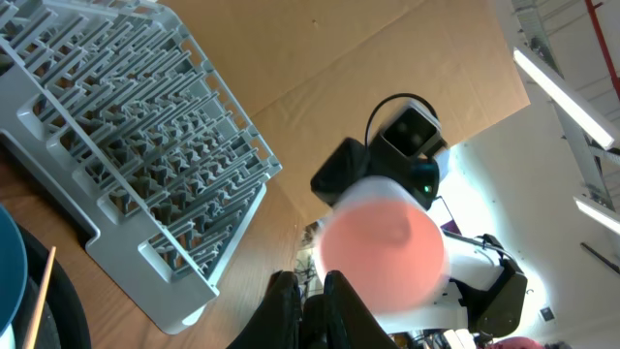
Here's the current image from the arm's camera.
**How far away from the viewer does the spot at pixel (471, 197) sit? Reply in plain English.**
Roughly 3.48 m from the viewpoint.

**Find the distance between the spot at pixel (533, 256) and the camera. Reply in plain English.**
3.59 m.

**For the log: distance between the spot at pixel (533, 256) and the spot at pixel (400, 45)? Reply in plain English.**
It's about 3.79 m.

**Is the spot at pixel (110, 14) or the spot at pixel (176, 312) the nearer one? Reply in plain English.**
The spot at pixel (176, 312) is the nearer one.

